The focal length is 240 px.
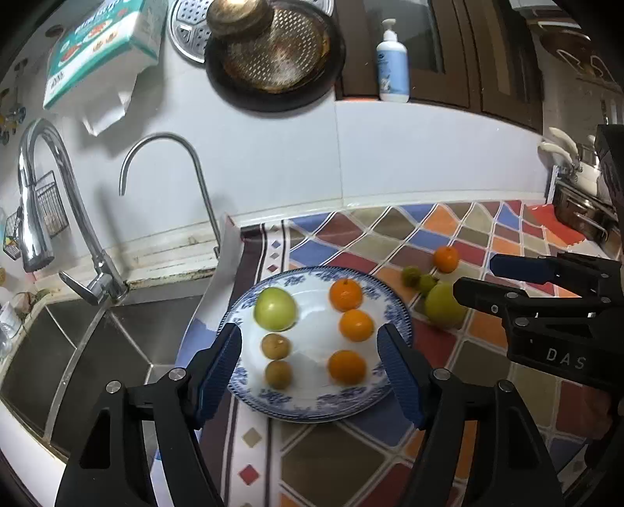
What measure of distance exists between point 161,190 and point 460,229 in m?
0.612

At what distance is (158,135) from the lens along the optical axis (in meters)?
0.224

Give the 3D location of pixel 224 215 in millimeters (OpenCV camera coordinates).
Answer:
(-141, -82, 375)

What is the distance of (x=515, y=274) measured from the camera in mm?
131

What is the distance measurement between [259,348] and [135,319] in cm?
27.2

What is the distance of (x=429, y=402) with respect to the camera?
0.064 metres

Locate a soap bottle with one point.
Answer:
(392, 64)

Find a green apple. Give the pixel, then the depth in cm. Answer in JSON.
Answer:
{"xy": [274, 309], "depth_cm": 24.6}

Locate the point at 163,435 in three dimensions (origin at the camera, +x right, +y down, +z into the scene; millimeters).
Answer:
(-41, 48, 45)

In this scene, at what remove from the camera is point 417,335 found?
24.0 cm

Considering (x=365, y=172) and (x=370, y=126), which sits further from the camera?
(x=365, y=172)

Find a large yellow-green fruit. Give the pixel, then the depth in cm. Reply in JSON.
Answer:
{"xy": [443, 304], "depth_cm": 22.3}

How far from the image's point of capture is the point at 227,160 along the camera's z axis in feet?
1.249

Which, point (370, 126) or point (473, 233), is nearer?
point (370, 126)

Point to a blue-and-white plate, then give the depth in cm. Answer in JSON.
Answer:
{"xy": [394, 308], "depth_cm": 26.3}

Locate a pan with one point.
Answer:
(273,59)

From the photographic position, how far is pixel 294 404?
18.4cm

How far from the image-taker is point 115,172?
0.344m

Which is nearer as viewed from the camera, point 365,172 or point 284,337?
point 284,337

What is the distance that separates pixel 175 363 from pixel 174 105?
0.413 m

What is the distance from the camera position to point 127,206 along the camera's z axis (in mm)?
388

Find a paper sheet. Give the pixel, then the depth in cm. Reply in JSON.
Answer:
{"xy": [226, 269], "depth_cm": 34.9}

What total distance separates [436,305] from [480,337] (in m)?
0.075
